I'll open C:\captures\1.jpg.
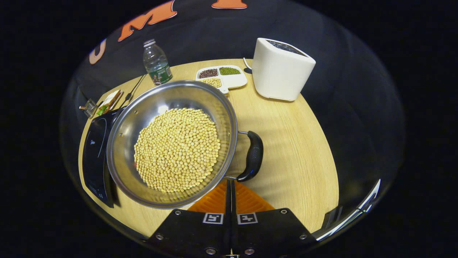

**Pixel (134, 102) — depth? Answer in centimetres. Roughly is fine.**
Around 19cm.

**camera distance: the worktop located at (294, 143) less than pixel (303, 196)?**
No.

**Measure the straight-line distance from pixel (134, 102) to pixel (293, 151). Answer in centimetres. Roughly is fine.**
Around 33cm.

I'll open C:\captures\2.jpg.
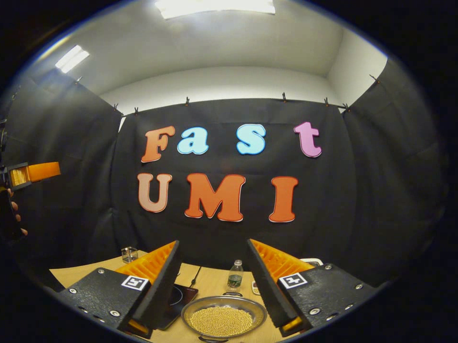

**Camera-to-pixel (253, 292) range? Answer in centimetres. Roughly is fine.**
Around 47cm.

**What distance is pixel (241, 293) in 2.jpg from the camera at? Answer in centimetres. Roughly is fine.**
Around 47cm.

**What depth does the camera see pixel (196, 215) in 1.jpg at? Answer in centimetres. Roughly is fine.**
Around 6cm.

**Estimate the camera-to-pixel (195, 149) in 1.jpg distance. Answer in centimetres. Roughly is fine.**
Around 18cm.

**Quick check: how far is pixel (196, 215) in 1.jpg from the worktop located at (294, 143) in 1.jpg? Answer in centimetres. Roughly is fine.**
Around 20cm.

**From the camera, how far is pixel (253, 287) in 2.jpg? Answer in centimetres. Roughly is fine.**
Around 52cm.

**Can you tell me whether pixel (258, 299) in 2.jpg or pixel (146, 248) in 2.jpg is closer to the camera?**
Pixel (258, 299) in 2.jpg.

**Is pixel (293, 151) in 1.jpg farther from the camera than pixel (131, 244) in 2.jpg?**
No.

